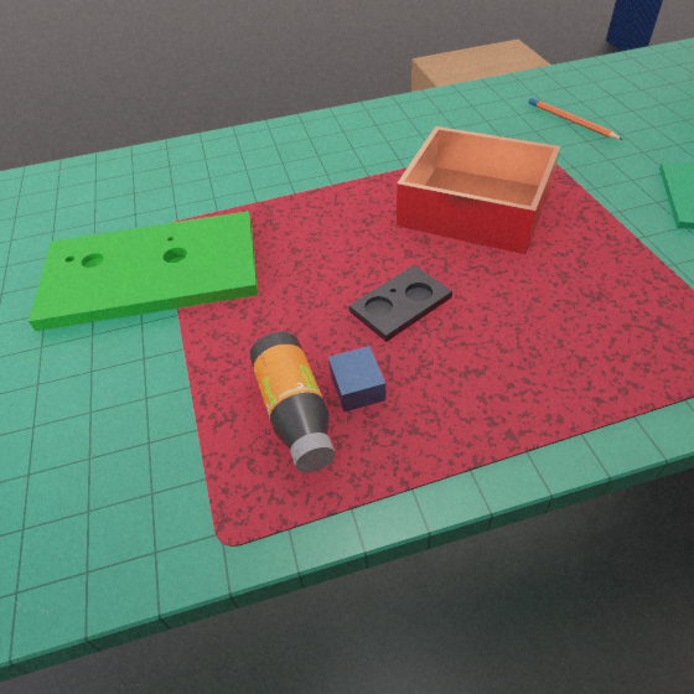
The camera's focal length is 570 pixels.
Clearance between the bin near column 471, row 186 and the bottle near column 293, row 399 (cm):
20.6
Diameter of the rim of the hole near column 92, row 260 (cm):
2.3
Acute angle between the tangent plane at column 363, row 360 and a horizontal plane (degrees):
0
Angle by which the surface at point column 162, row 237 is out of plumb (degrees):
89
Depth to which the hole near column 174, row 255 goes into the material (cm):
1.3
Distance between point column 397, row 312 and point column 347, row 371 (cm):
9.0
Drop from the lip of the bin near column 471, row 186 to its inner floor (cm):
4.7
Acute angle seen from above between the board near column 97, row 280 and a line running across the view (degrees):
10
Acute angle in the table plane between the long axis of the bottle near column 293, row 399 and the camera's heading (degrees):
16
